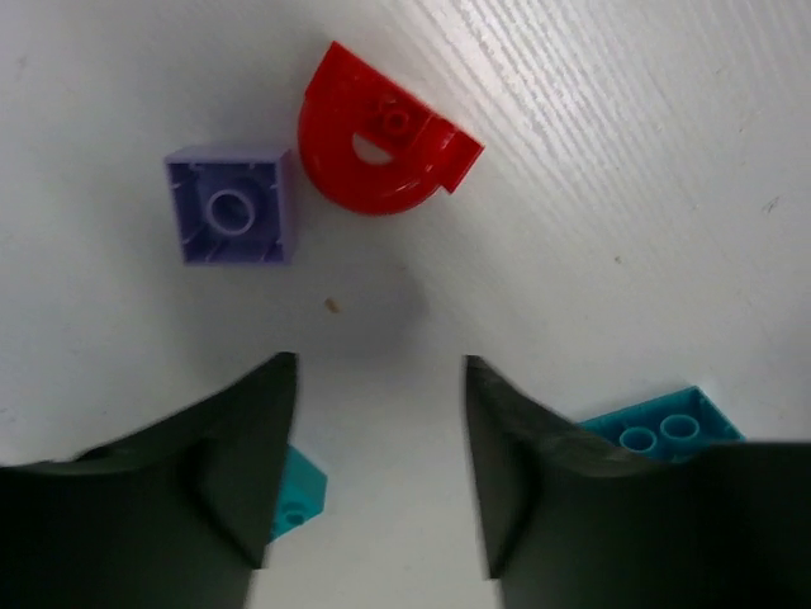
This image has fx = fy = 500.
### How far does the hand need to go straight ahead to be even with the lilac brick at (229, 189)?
3.1 cm

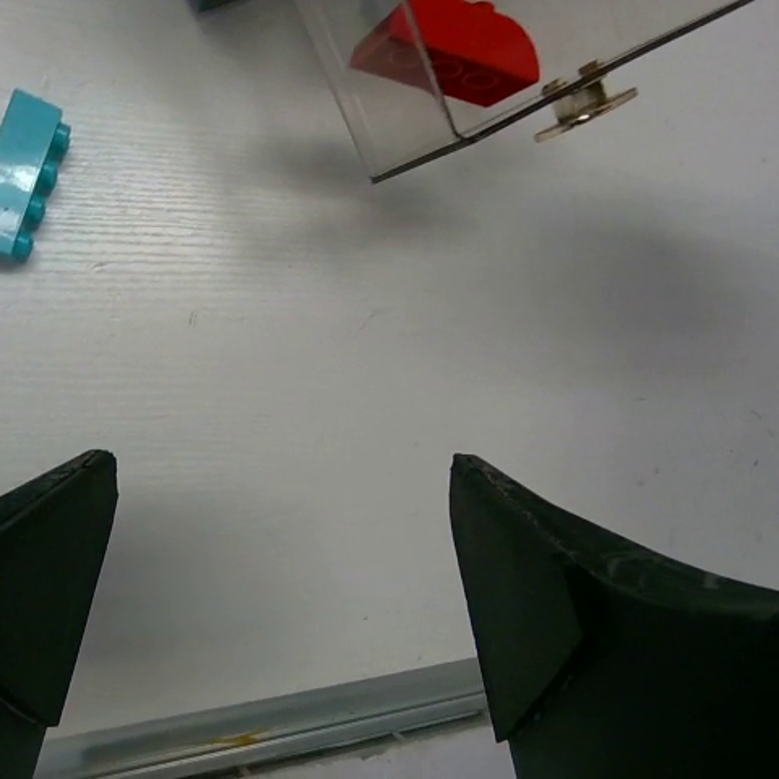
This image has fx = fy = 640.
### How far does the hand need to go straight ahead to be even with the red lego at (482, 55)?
15.3 cm

